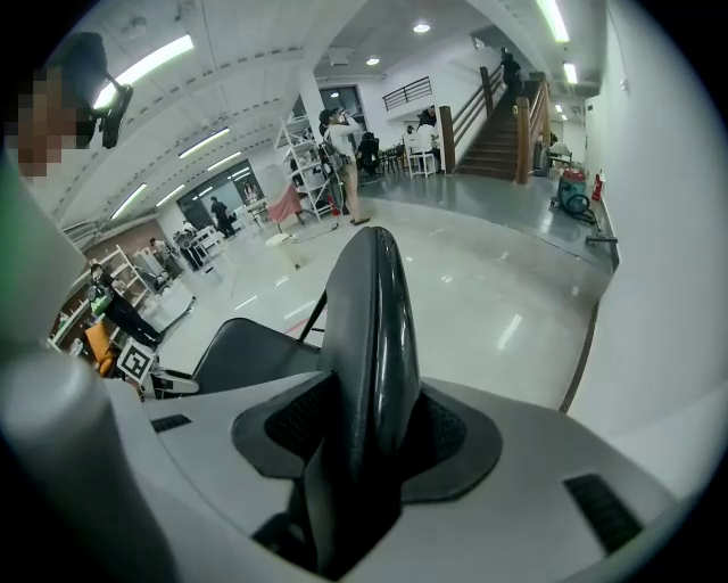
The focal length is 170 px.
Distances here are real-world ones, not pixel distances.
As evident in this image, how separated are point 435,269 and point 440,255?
0.661 feet

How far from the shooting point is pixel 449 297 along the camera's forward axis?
1089 millimetres

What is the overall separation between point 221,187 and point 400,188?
5.432 meters

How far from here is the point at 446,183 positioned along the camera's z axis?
7.334ft

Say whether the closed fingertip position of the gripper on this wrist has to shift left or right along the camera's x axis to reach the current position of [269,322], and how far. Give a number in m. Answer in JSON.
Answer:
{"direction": "left", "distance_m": 0.831}

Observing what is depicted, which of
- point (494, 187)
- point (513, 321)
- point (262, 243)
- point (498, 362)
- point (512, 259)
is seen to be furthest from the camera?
point (262, 243)

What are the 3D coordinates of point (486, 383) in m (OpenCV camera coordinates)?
(0.568, 0.443, 0.666)

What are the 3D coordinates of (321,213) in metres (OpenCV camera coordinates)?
(-0.941, -1.581, 3.289)

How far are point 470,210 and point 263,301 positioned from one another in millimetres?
2201

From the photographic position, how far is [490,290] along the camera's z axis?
40.49 inches

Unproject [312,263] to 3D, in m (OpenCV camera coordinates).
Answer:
(-0.628, -0.308, 1.898)

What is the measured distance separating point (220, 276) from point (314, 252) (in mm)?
1846

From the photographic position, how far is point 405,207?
190.3 cm

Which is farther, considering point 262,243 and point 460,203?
point 262,243

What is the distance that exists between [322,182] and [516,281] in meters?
3.356

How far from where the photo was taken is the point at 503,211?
1.253 meters

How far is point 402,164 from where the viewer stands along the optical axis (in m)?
4.388

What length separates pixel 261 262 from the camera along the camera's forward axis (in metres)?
2.394

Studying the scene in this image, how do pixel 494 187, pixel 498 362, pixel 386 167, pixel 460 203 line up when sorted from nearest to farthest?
pixel 498 362 < pixel 460 203 < pixel 494 187 < pixel 386 167

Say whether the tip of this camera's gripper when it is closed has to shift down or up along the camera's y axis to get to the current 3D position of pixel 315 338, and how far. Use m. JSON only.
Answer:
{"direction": "down", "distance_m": 0.274}

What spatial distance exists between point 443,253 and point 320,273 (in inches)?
46.81

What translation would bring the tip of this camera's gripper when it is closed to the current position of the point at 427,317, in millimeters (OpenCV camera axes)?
(380, 113, 925)

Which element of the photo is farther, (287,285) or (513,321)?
(287,285)

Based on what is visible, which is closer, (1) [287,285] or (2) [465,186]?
(1) [287,285]

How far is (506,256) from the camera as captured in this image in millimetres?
1161

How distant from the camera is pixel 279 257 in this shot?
5.725ft

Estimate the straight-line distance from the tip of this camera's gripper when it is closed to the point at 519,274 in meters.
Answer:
1.489
